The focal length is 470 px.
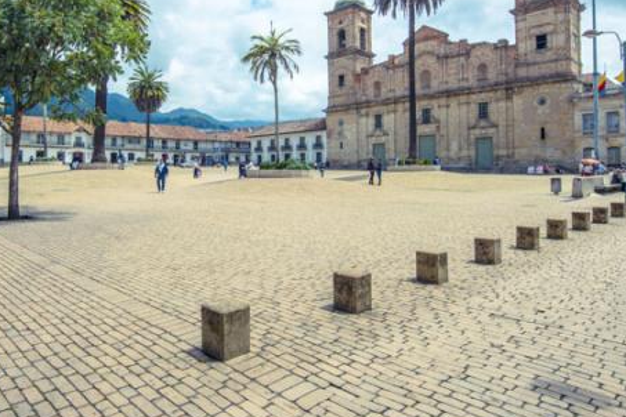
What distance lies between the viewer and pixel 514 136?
181ft

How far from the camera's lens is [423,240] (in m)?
11.2

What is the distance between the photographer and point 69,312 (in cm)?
530

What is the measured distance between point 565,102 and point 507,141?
645cm

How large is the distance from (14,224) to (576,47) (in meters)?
57.9

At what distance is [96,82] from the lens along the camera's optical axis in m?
12.6

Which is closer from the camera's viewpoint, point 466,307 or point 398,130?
point 466,307

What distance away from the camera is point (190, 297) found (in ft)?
20.0

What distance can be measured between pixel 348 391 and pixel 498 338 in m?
2.10

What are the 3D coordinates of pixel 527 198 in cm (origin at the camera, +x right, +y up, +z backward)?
(977, 66, -2438)

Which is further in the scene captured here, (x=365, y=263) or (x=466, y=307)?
(x=365, y=263)

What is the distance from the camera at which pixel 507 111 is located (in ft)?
182

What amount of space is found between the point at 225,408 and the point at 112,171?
33.0 meters

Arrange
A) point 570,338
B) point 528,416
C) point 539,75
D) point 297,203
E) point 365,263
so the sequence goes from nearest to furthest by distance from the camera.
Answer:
1. point 528,416
2. point 570,338
3. point 365,263
4. point 297,203
5. point 539,75

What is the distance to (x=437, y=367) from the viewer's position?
15.0 ft

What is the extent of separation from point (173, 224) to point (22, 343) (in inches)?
325

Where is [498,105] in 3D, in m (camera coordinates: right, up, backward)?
(19.90, 11.74, -55.74)

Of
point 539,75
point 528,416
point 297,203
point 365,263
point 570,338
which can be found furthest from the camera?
point 539,75

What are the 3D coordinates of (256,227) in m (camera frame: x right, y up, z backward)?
(-1.60, -0.47, -12.61)

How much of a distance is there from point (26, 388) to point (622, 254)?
34.4 feet

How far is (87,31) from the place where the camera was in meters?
11.9

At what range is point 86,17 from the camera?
452 inches

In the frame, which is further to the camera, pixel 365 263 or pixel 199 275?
pixel 365 263
